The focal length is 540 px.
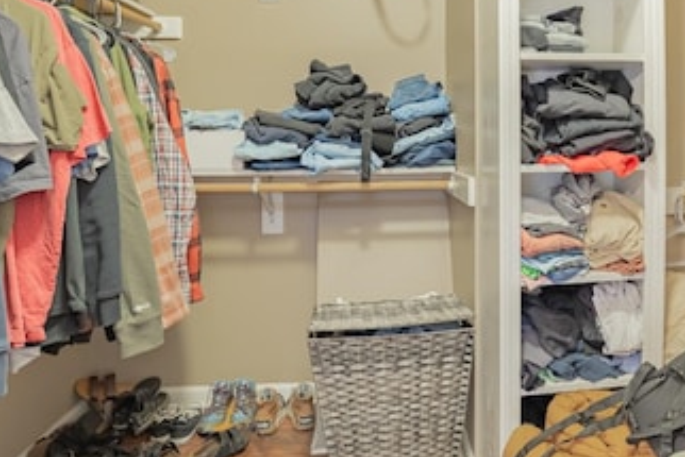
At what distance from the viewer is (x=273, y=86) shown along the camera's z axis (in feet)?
7.10

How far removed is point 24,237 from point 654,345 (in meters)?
1.44

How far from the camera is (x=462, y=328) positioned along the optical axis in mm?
1603

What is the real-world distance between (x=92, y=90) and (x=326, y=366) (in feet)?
3.00

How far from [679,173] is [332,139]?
1149 mm

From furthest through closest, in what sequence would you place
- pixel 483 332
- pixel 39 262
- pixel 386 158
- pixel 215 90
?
pixel 215 90 > pixel 386 158 > pixel 483 332 > pixel 39 262

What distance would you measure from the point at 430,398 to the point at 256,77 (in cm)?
135

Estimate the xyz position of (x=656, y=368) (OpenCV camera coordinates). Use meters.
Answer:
(0.76, 0.34, 1.23)

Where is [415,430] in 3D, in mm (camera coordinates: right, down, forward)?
(232, 568, 1633)

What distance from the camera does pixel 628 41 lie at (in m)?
1.32

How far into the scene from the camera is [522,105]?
1338mm

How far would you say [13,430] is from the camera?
2.01m

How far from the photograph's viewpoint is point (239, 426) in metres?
2.10

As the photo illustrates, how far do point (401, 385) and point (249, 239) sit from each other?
921mm

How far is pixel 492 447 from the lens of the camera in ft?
4.93

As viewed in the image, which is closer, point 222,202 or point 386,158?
point 386,158

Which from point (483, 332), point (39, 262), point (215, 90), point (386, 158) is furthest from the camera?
point (215, 90)

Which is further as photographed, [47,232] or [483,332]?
[483,332]

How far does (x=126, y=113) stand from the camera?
1.45 metres

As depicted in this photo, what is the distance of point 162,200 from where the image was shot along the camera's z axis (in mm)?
1646

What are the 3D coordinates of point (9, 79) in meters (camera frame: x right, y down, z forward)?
(-0.58, -0.28, 1.09)

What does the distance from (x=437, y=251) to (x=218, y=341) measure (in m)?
0.92

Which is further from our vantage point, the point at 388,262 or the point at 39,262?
the point at 388,262
